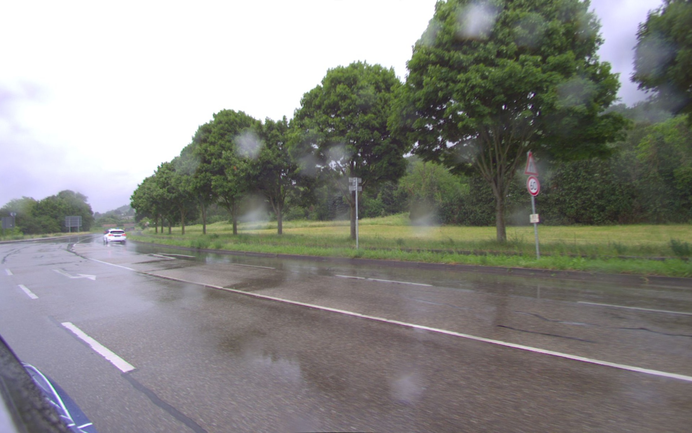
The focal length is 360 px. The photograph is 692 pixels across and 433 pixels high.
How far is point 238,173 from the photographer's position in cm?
2782

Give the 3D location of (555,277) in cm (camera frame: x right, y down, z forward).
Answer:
(574, 161, 962)

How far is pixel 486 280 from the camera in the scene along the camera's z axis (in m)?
11.1

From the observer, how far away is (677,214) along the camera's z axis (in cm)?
3383

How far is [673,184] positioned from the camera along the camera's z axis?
1386 inches

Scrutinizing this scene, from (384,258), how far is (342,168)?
8.79 metres

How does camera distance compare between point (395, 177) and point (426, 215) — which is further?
point (426, 215)

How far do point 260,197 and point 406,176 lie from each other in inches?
641

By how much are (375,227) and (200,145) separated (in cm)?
2918

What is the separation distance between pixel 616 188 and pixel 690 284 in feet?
120

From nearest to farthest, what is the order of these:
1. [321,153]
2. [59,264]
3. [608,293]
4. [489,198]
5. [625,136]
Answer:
[608,293], [625,136], [59,264], [321,153], [489,198]

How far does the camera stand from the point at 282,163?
27.3 metres

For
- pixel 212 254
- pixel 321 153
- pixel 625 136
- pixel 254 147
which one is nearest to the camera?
pixel 625 136

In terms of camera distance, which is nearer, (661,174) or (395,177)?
(395,177)

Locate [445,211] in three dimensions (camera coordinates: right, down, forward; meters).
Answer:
(14.65, -0.44, 50.39)

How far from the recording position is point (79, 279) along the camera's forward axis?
1058 cm

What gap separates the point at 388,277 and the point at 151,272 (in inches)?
332

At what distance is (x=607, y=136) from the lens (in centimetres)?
1449

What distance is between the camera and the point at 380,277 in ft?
45.3

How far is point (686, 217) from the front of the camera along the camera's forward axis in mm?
33218

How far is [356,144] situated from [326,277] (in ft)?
27.1

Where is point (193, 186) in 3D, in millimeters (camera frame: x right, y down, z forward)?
(-14452, -2755, 35337)
